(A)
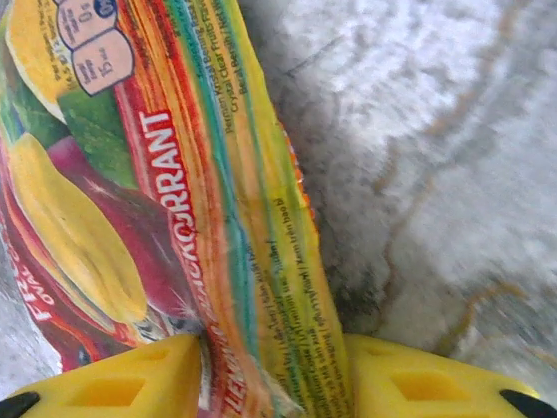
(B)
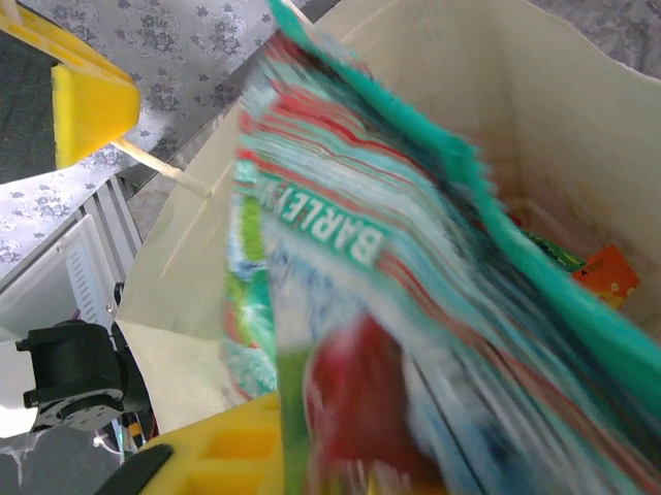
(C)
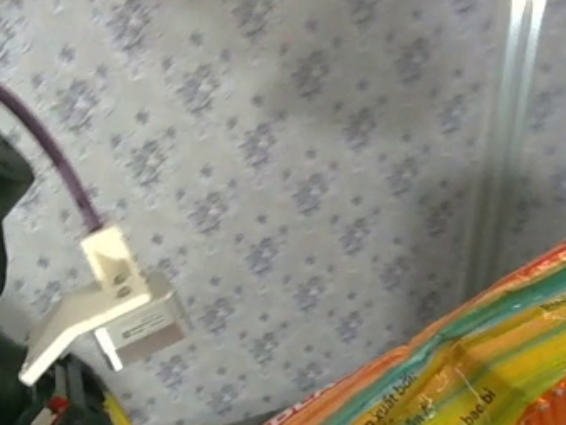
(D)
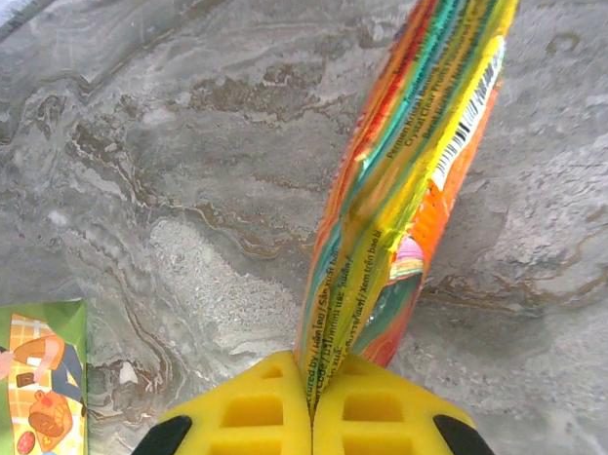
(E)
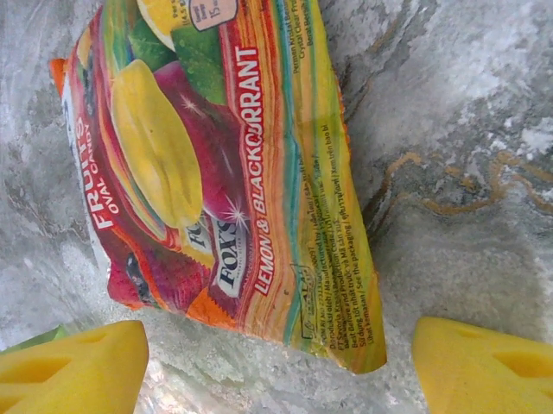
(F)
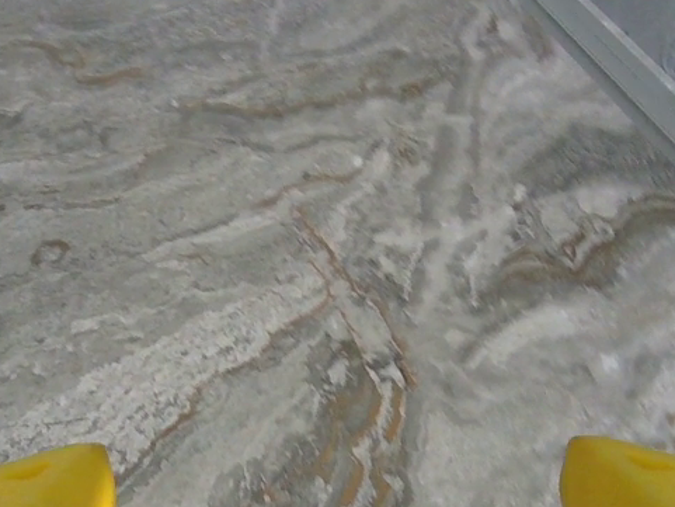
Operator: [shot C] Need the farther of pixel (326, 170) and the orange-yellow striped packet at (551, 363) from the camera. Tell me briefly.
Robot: Looks like pixel (326, 170).
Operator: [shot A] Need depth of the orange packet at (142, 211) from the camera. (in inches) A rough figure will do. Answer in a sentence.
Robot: That's 3 in.
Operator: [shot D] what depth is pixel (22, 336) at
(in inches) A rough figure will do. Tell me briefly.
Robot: Depth: 12 in.
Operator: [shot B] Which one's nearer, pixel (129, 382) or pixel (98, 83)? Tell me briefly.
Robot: pixel (98, 83)
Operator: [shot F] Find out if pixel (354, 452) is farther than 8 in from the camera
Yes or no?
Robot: No.
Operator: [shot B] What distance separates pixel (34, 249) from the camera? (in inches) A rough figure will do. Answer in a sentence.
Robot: That's 25 in.
